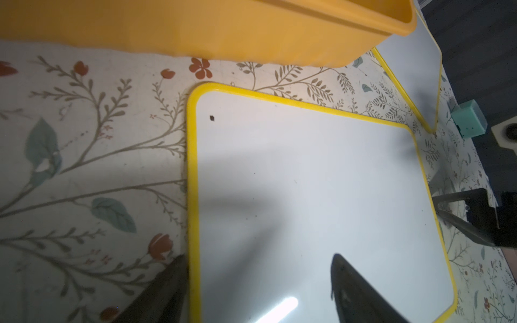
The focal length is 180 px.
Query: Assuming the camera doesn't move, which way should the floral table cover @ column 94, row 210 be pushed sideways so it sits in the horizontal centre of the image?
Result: Right
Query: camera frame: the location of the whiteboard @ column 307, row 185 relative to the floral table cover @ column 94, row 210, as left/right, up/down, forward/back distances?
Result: Right: 11.9 cm, up: 0.3 cm, forward: 6.6 cm
